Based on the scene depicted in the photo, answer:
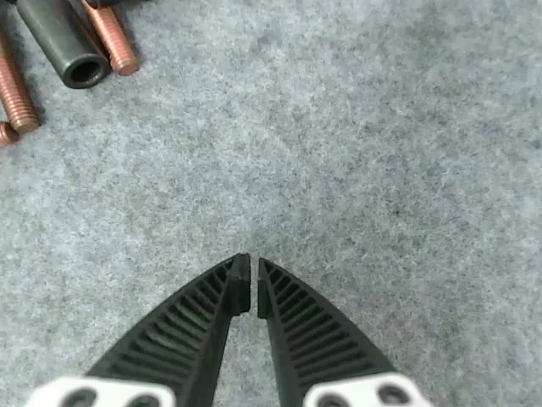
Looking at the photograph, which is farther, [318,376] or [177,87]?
[177,87]

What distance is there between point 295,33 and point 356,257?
0.290 feet

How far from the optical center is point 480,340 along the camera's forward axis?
0.13 m

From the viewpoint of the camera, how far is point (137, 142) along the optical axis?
0.14m

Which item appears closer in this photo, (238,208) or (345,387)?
(345,387)

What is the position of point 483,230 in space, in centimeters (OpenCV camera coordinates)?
(7.4, 1.0, 13.8)

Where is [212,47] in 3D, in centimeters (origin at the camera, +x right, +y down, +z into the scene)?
(-2.5, -6.0, 14.8)

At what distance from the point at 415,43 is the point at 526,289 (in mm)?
99

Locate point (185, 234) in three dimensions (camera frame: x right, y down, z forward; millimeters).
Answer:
(-35, 11, 141)

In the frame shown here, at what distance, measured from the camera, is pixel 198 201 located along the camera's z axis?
14.2cm

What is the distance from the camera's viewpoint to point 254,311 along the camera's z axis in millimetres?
137

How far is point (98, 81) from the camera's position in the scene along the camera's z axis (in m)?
0.15

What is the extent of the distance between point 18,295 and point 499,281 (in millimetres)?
173

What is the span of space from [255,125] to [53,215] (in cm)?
8.2

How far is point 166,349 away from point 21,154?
4.15 inches

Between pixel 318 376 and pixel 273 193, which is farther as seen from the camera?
pixel 273 193

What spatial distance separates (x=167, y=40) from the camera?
14.9 cm

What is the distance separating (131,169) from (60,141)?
0.03 metres

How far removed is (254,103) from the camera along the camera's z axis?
0.14 meters

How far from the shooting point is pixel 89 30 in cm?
14.5

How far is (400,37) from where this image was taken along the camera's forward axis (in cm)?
14.7
